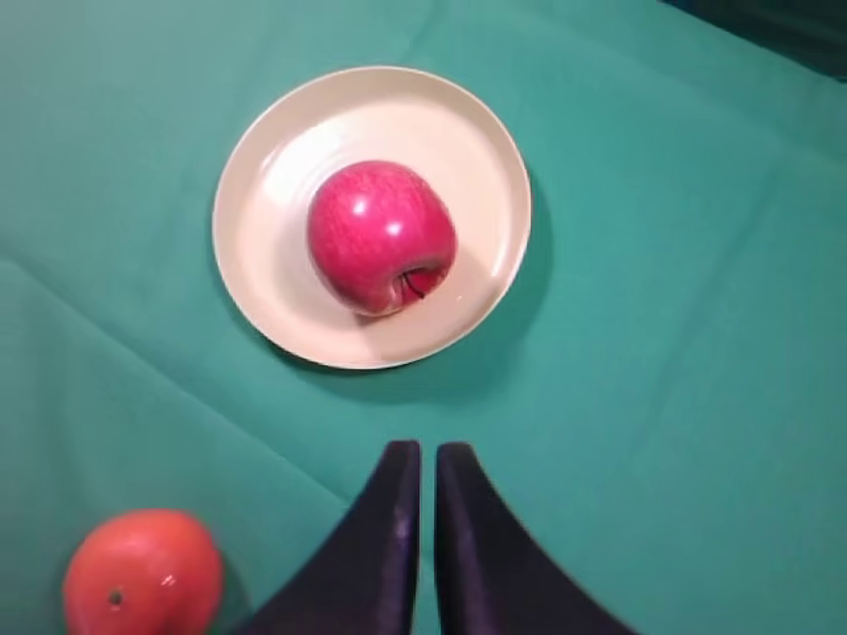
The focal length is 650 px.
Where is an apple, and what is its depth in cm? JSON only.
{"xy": [383, 236], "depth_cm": 30.2}
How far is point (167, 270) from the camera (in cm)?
40.0
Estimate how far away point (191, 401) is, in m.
0.38
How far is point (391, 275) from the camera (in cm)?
31.3
